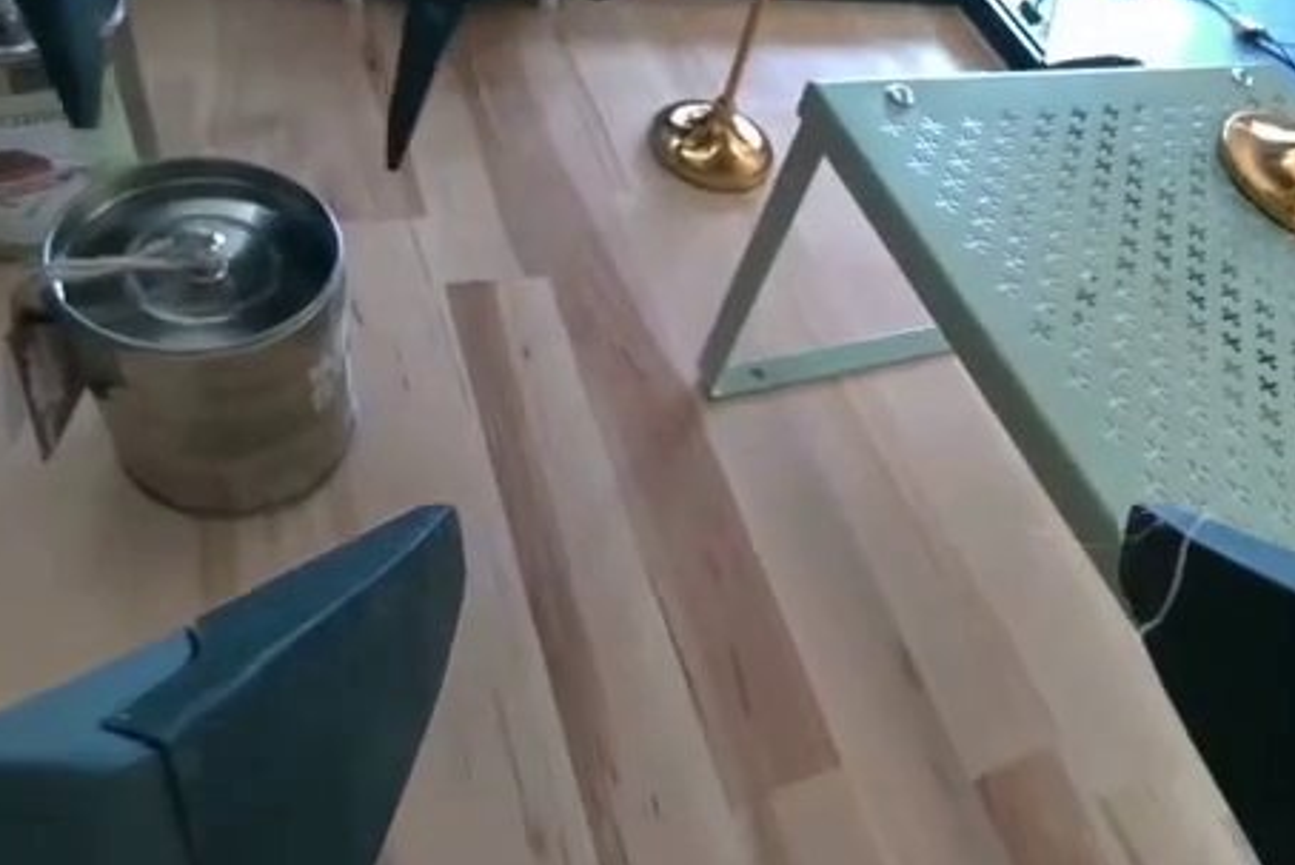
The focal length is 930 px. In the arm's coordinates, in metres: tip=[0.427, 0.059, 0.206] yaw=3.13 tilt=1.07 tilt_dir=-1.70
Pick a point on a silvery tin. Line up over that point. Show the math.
Silvery tin: at (198, 338)
Going straight down, the gripper lands: below the picture
Error right in the picture ≈ -0.133 m
Error up in the picture ≈ 0.114 m
Picture right, in the arm's axes = (cos(yaw), sin(yaw)) = (cos(3.13), sin(3.13)) = (-1.000, 0.012)
Picture up, in the arm's axes = (-sin(yaw), cos(yaw)) = (-0.012, -1.000)
Move = error right × picture right + error up × picture up = -0.133 × (-1.000, 0.012) + 0.114 × (-0.012, -1.000) = (0.132, -0.116) m
Target = tip + move = (0.427, 0.059) + (0.132, -0.116) = (0.559, -0.057) m
Distance to move = √(0.132² + (-0.116)²) = 0.176 m
Lined up before the move (within 0.02 m)? 0.176 ≥ 0.02, so no
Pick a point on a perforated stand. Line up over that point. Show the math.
Perforated stand: at (1222, 381)
Going straight down, the gripper lands: below the picture
Error right in the picture ≈ 0.139 m
Error up in the picture ≈ 0.102 m
Picture right, in the arm's axes = (cos(yaw), sin(yaw)) = (cos(3.13), sin(3.13)) = (-1.000, 0.012)
Picture up, in the arm's axes = (-sin(yaw), cos(yaw)) = (-0.012, -1.000)
Move = error right × picture right + error up × picture up = 0.139 × (-1.000, 0.012) + 0.102 × (-0.012, -1.000) = (-0.140, -0.100) m
Target = tip + move = (0.427, 0.059) + (-0.140, -0.100) = (0.287, -0.041) m
Distance to move = √((-0.140)² + (-0.100)²) = 0.172 m
Lined up before the move (within 0.02 m)? 0.172 ≥ 0.02, so no
